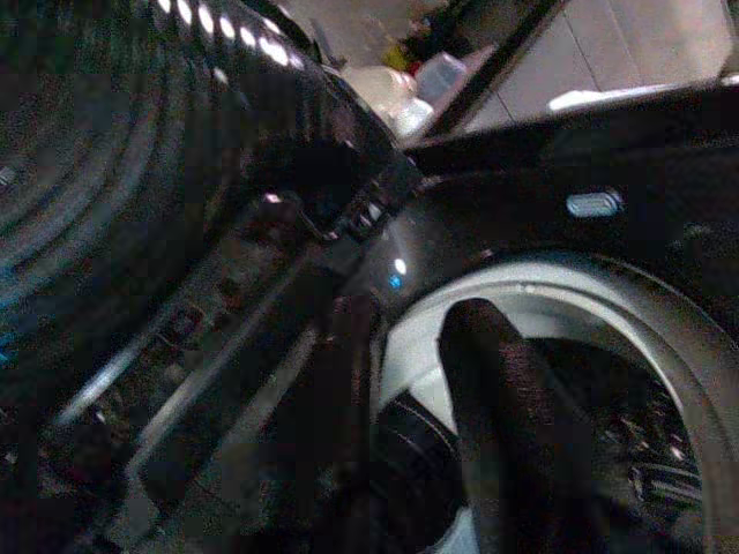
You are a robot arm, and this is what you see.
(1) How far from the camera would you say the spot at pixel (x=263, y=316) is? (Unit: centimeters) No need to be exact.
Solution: 39
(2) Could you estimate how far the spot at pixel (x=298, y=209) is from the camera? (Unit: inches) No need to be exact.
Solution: 15
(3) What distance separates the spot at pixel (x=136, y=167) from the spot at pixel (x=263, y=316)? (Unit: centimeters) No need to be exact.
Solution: 15
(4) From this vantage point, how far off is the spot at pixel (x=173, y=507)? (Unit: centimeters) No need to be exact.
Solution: 39
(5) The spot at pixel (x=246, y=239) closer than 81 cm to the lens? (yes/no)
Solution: Yes.
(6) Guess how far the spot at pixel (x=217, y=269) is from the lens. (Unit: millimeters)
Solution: 368
